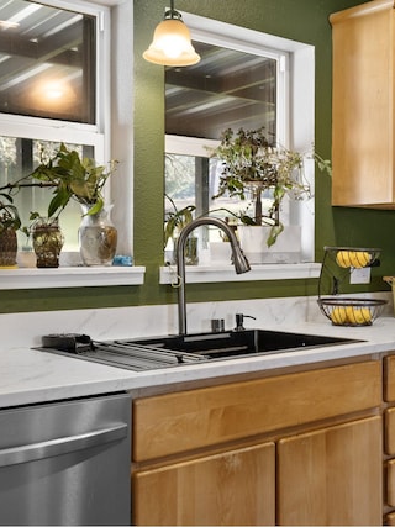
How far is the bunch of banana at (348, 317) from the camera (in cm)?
280.9
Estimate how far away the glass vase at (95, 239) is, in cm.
241.2
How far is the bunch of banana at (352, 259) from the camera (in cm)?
292.6
